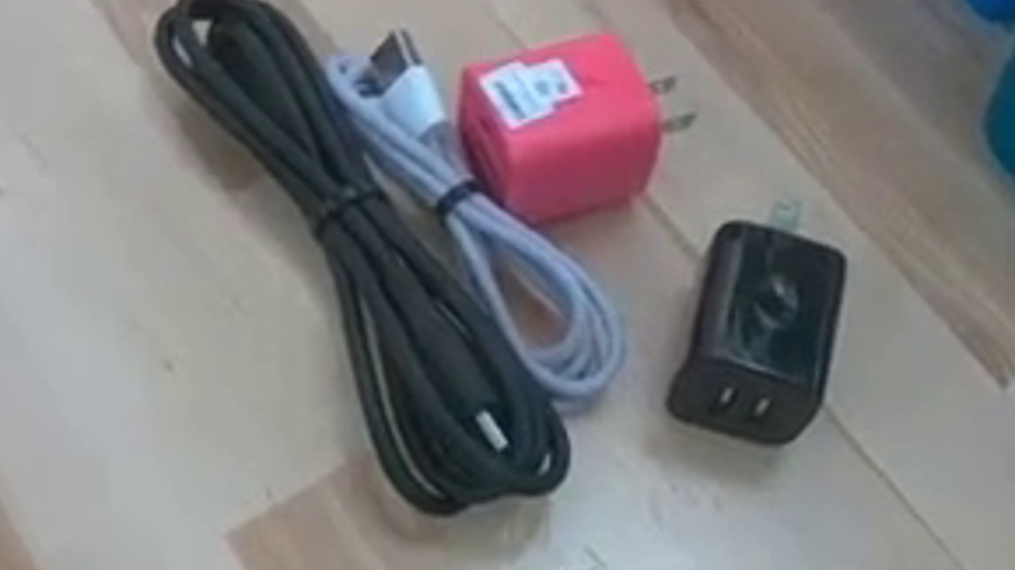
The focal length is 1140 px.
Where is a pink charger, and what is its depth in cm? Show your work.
Location: (558, 127)
Edge pixels: (468, 154), (659, 106)
Apparent size = √((659 − 468)² + (154 − 106)²) = 197 px
Real size ≈ 4.6 cm
Distance from the camera = focal length × real size ÷ apparent size = 1140 × 4.6 ÷ 197 = 26.6 cm
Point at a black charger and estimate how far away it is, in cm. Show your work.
Location: (757, 330)
Edge pixels: (736, 434), (790, 232)
Apparent size = √((790 − 736)² + (434 − 232)²) = 209 px
Real size ≈ 4.7 cm
Distance from the camera = focal length × real size ÷ apparent size = 1140 × 4.7 ÷ 209 = 25.6 cm
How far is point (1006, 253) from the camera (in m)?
0.31
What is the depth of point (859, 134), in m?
0.32
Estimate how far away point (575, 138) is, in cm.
26.0
